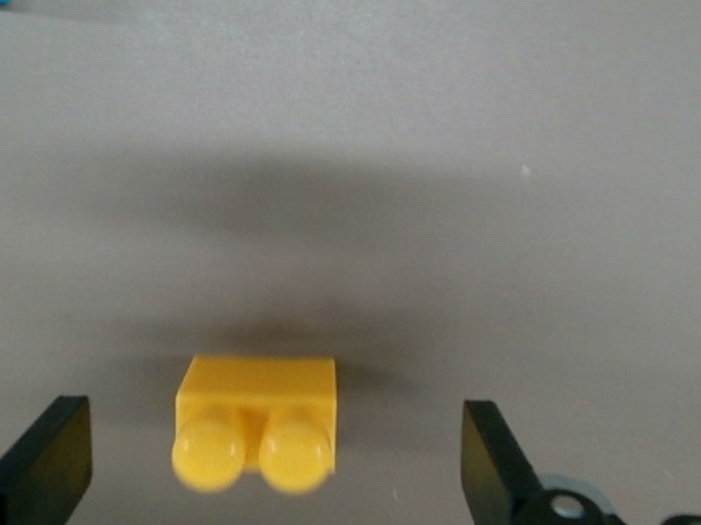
Lateral offset direction of the block at (257, 405) relative to the TCP: left or right?
=> left
distance camera the block at (257, 405)
Round it. Don't use digits.
=> twenty-five centimetres
